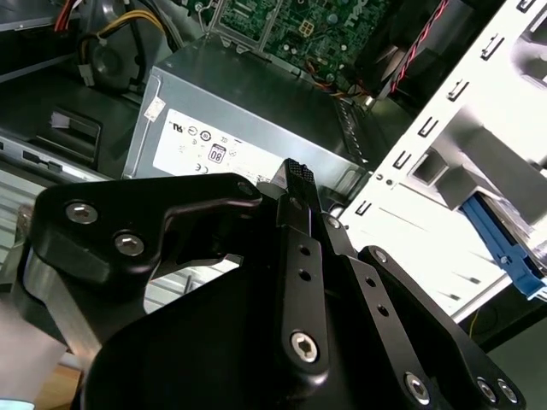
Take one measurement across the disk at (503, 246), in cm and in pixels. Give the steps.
True span ≈ 2.3 cm
Opposite edges: (492, 256), (514, 239)
Span in the image = √((514 - 492)² + (256 - 239)²) = 28 px
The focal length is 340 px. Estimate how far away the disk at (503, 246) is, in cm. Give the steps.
Depth = focal length · true span / span in the image = 340 · 2.3 / 28 = 27.9 cm
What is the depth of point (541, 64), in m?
0.30
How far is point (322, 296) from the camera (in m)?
0.08
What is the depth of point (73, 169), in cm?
21.2
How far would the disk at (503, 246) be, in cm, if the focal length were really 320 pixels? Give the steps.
Depth = focal length · true span / span in the image = 320 · 2.3 / 28 = 26.3 cm
